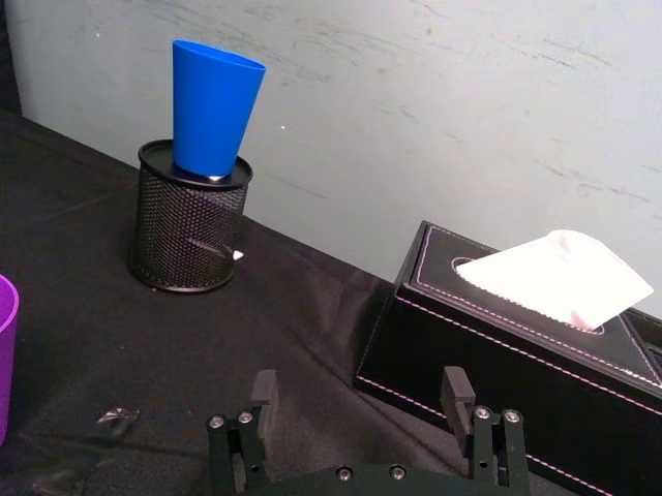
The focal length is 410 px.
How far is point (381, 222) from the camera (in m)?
0.701
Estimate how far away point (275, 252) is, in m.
0.416
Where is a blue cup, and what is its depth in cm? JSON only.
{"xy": [217, 83], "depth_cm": 25.9}
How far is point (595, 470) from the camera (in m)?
0.262
